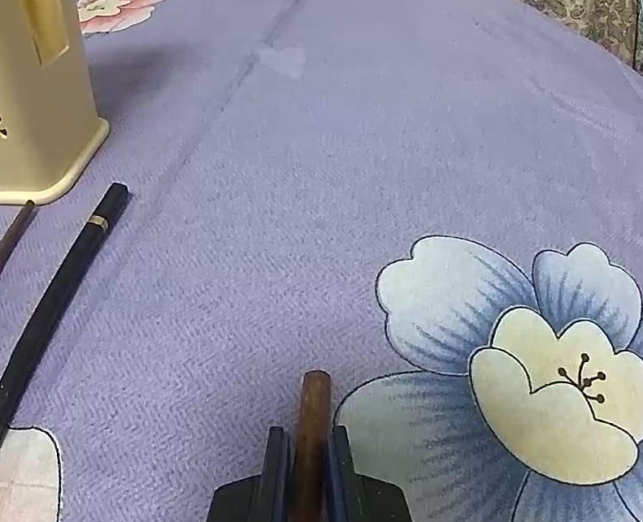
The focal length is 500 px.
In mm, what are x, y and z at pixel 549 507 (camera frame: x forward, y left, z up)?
(113, -63, -65)

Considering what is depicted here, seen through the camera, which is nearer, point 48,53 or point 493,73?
point 48,53

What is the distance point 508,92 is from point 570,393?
181mm

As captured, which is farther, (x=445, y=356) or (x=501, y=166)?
(x=501, y=166)

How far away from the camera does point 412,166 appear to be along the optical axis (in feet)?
0.68

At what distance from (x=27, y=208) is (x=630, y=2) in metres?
0.82

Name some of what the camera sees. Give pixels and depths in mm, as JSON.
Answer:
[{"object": "purple flowered cloth", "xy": [386, 134], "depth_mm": 222}, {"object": "brown chopstick", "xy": [309, 433], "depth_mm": 125}]

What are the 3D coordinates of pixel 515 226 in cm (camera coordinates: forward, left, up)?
(18.4, -7.5, 1.4)

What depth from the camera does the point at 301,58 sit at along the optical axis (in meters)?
0.27

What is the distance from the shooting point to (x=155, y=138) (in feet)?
0.72

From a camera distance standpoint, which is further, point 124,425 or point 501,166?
point 501,166

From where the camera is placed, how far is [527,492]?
117 millimetres

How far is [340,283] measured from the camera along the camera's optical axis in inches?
6.45

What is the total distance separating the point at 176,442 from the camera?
125mm

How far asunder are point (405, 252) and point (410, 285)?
1.5cm

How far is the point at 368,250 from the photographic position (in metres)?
0.17

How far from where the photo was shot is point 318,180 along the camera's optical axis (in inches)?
7.82
